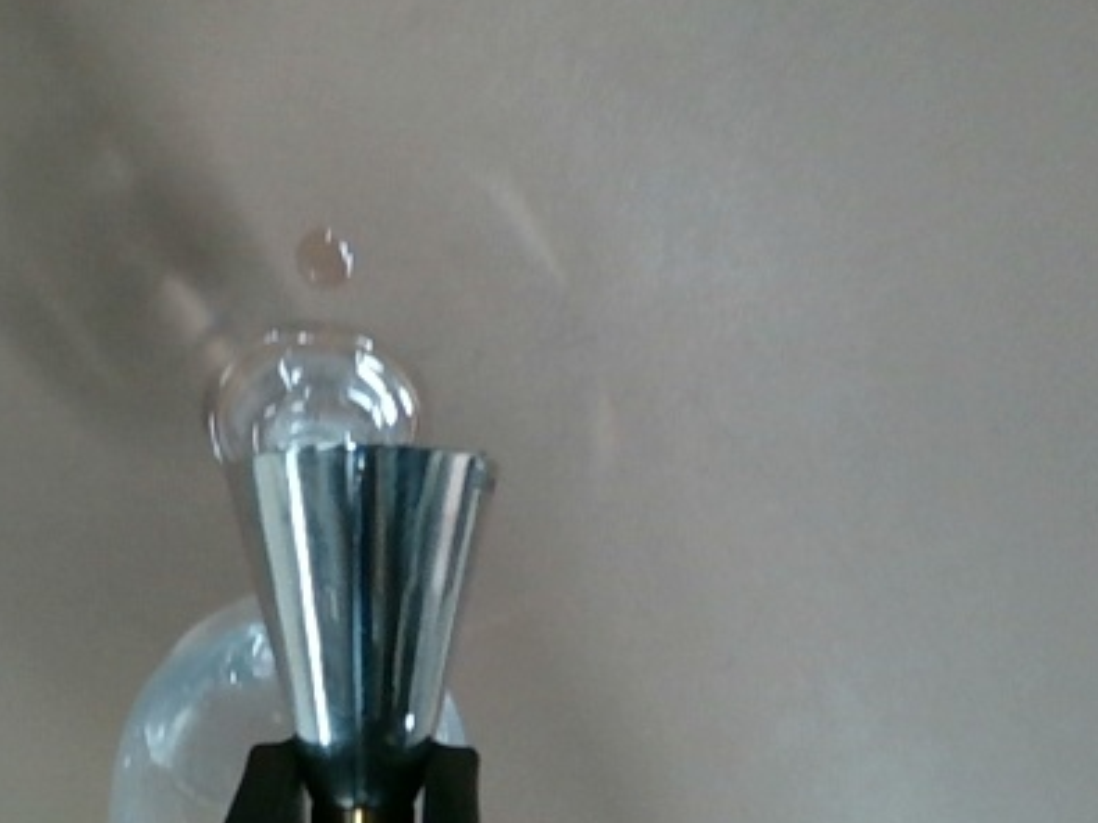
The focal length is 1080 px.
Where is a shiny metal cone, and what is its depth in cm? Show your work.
Location: (359, 532)
Edges: (362, 446), (362, 804)
Span in pixels = 804 - 446 = 358 px
True span ≈ 4.8 cm
Distance from the camera = focal length × true span / span in pixels = 1080 × 4.8 / 358 = 14.5 cm
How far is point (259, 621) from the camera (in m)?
0.275
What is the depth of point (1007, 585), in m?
0.410
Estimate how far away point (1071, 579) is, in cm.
41.0
